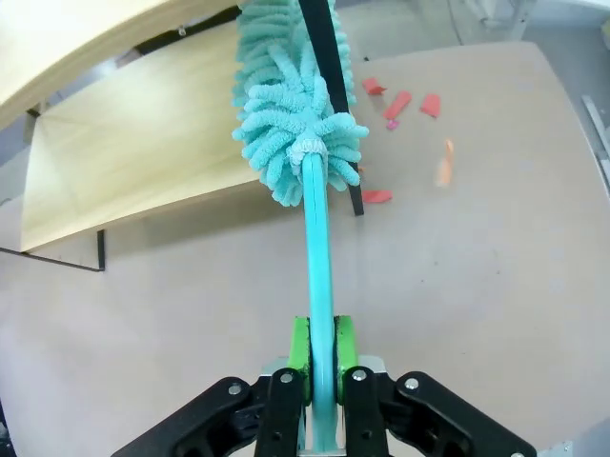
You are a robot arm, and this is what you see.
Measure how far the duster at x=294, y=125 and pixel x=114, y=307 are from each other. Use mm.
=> I get 451 millimetres.
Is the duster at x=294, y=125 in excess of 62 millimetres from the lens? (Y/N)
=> Y
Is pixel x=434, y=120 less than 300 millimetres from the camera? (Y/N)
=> N
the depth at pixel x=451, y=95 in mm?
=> Approximately 427 millimetres.
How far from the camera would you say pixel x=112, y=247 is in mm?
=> Close to 482 millimetres.
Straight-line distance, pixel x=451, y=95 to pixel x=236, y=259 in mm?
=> The distance is about 373 millimetres.
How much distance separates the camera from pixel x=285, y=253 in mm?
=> Depth: 429 millimetres.
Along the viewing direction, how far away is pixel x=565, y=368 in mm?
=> I'd say 329 millimetres.
